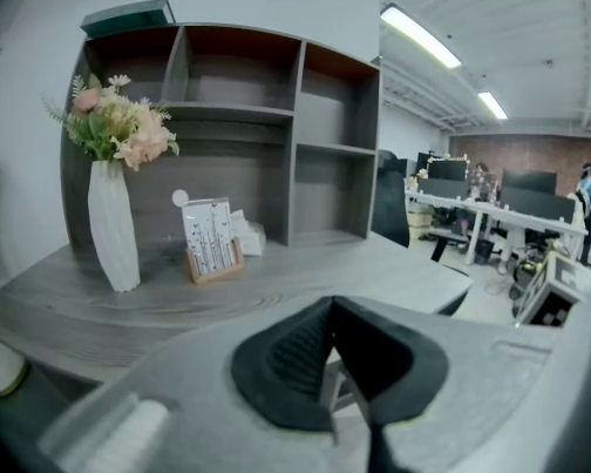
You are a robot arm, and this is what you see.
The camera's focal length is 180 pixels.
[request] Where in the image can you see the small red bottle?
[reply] I can't see the small red bottle here.
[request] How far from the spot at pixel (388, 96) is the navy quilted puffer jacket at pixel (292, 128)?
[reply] I don't see the navy quilted puffer jacket anywhere in the frame.
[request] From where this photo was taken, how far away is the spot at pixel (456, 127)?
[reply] 2.770m
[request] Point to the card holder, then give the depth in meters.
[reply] (209, 242), 0.321m
